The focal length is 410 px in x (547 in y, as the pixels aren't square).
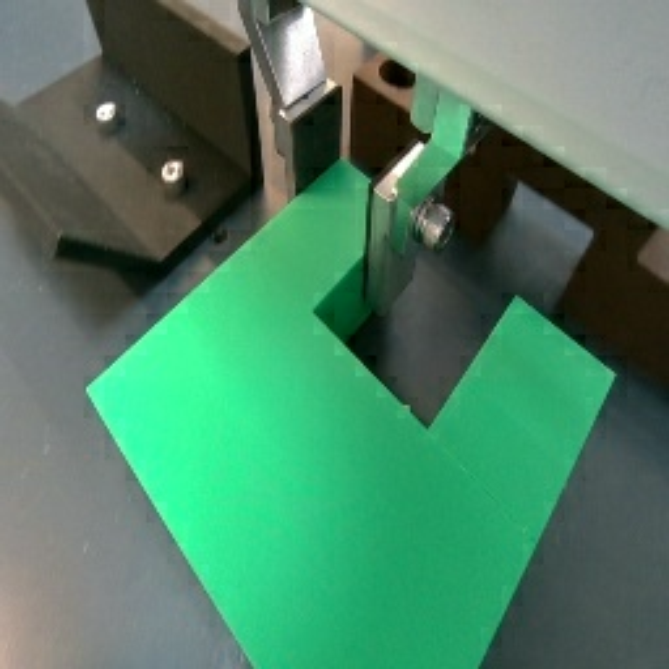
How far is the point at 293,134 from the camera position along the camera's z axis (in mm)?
130

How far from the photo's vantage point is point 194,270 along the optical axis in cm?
16.7

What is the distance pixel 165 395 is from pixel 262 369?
0.026 metres

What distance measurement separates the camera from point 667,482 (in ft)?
0.431

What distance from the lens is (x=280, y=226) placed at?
5.41 inches

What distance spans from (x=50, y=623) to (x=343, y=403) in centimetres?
9.4

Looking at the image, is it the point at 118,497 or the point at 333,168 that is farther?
the point at 333,168

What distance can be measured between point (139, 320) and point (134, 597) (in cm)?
7.5

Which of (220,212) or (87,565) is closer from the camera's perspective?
(87,565)

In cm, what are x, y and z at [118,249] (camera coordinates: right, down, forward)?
(-7.3, -2.2, 14.2)

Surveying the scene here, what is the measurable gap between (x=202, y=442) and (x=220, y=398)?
0.010 metres

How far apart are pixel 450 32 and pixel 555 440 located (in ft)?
0.253

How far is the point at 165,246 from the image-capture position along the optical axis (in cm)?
16.3

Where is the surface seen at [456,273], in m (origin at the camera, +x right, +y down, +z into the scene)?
(0.053, -0.019, 0.168)

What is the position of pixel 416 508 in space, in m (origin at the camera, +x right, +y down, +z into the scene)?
(0.021, 0.030, 0.095)

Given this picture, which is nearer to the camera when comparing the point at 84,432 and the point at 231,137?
the point at 84,432

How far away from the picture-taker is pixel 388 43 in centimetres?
8.1

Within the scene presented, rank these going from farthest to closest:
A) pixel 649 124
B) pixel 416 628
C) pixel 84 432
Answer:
pixel 84 432 → pixel 416 628 → pixel 649 124

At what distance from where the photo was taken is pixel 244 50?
14.9cm

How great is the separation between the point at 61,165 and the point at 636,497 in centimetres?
23.8

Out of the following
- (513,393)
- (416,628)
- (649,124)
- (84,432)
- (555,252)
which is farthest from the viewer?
(555,252)

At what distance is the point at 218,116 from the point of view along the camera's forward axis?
0.577ft

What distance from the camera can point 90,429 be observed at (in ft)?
0.448
